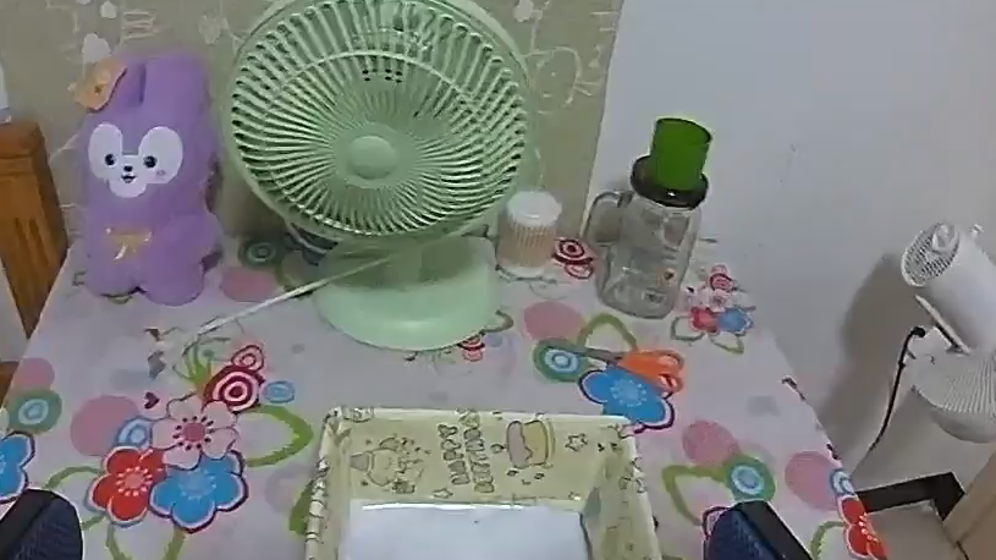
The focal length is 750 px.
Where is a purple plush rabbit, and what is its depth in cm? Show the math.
Location: (148, 146)
Edge pixels: (148, 58), (151, 299)
Apparent size = sqrt((151 - 148)^2 + (299 - 58)^2) = 241 px
True size ≈ 22.2 cm
Depth = focal length * true size / apparent size = 750 * 22.2 / 241 = 69.1 cm
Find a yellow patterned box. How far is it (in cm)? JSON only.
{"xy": [474, 548], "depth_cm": 48.7}
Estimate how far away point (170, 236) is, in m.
0.651
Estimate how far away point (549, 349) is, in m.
0.658
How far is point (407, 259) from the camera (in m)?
0.676
